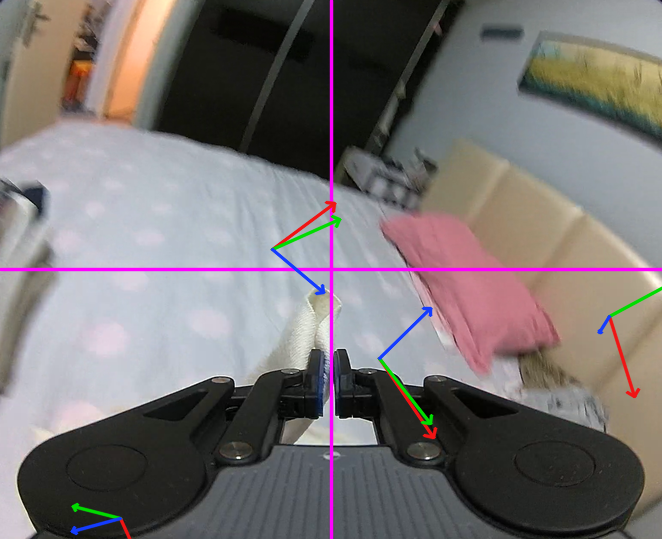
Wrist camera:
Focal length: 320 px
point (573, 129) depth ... 3.2 feet
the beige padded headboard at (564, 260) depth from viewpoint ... 3.0 feet
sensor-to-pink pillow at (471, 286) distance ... 2.9 feet
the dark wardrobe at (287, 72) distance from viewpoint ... 6.3 feet
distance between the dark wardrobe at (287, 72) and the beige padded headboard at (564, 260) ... 6.6 feet
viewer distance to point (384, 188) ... 5.8 feet
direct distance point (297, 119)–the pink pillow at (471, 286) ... 5.9 feet
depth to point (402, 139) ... 7.5 feet
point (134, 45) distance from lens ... 7.8 feet
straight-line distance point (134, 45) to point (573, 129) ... 13.0 feet
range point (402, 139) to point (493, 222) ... 4.3 feet
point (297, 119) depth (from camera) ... 7.0 feet
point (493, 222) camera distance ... 4.2 feet
